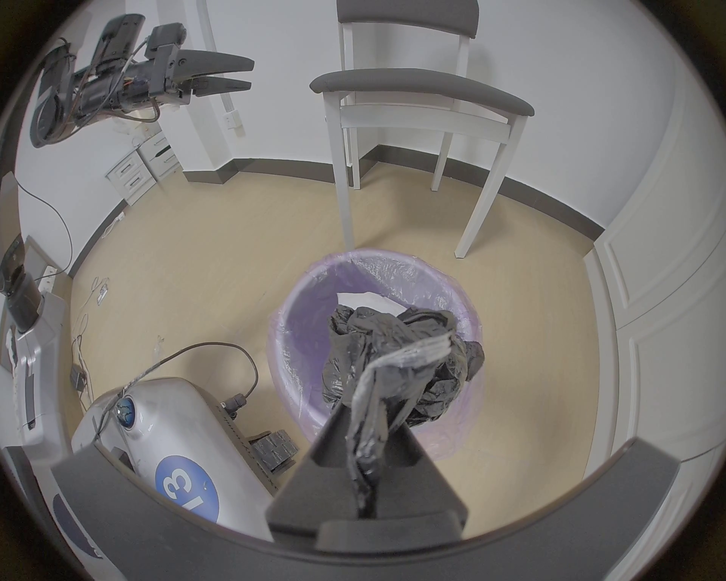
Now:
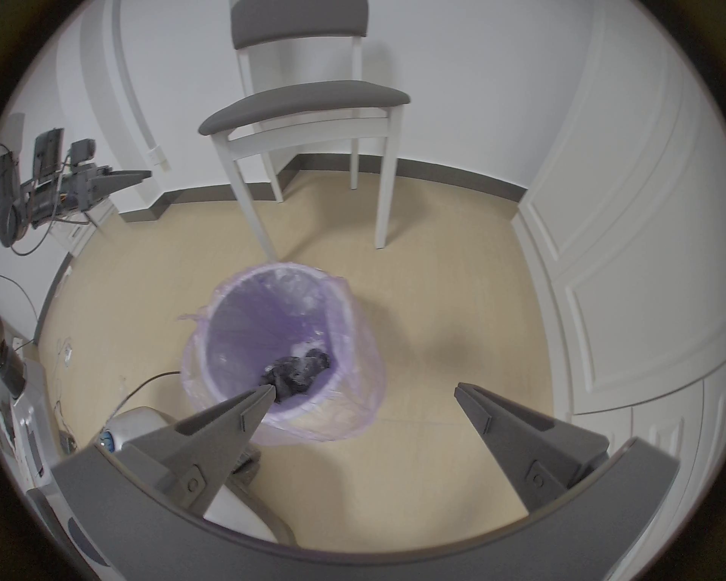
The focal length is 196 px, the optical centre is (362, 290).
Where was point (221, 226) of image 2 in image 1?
[291, 201]
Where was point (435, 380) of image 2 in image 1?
[494, 408]
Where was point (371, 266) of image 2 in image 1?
[448, 274]
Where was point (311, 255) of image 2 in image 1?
[387, 249]
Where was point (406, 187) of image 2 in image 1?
hidden
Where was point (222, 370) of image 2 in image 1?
[300, 361]
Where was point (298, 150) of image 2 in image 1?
[381, 141]
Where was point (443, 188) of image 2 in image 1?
[522, 209]
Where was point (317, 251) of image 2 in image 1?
[394, 246]
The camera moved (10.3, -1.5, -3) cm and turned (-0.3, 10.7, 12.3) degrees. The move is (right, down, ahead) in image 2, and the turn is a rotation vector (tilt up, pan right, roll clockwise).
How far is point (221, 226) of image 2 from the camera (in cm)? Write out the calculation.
In image 1: (291, 201)
Lens distortion: too large to triangulate
Depth by eye ≈ 69.8 cm
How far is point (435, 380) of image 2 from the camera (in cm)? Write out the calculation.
In image 1: (494, 408)
Lens distortion: too large to triangulate
Depth by eye ≈ 43.4 cm
